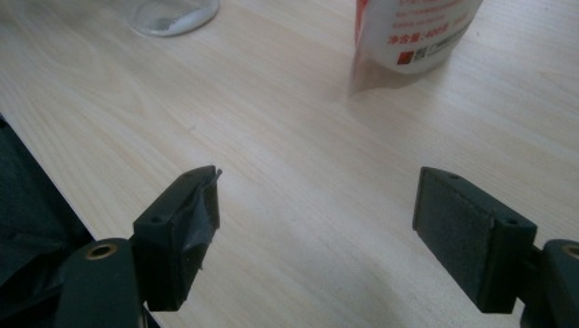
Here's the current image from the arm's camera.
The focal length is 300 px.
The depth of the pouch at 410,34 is 16 cm.
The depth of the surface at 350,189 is 15 cm.
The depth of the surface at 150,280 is 7 cm.
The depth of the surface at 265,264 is 13 cm.
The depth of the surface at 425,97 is 18 cm.
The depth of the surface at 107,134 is 19 cm.
